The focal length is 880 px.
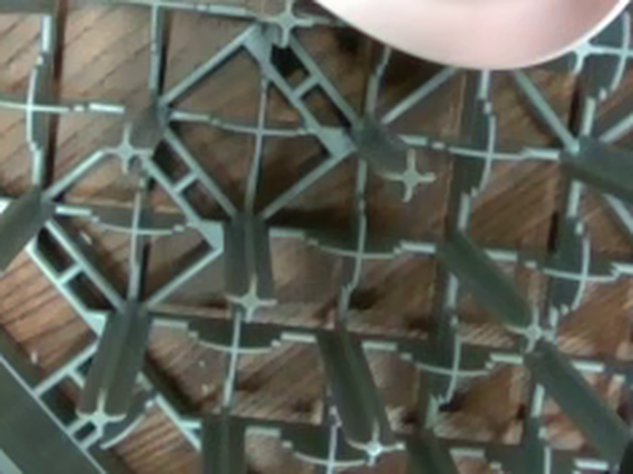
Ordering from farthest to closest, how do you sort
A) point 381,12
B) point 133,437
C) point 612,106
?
point 133,437 → point 612,106 → point 381,12

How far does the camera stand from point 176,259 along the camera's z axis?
310 mm

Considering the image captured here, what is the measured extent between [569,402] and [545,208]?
0.066 metres

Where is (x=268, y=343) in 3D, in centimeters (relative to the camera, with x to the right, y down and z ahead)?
(-1.8, 3.7, 31.3)

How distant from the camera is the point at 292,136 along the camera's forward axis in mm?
298

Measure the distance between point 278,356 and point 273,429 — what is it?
0.027 meters

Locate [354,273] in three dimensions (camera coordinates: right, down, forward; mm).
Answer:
(12, 12, 312)

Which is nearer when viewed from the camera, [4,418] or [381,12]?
[381,12]

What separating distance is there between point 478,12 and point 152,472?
8.41 inches

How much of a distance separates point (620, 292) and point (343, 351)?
103 millimetres

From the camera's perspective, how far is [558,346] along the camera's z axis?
33.3 cm

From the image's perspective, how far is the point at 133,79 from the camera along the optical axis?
0.295 meters

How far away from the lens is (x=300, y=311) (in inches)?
12.61

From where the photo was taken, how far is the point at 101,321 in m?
0.305

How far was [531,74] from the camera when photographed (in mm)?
301

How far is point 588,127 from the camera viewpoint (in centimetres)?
30.3

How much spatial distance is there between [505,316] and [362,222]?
0.062 metres

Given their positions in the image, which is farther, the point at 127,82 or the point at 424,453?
the point at 424,453

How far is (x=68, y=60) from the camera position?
0.965ft

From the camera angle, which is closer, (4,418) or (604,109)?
(4,418)

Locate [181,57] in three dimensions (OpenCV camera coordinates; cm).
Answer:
(-4.6, -6.1, 29.2)

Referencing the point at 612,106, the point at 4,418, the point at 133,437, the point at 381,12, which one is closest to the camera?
the point at 381,12

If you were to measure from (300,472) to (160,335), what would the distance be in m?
0.074
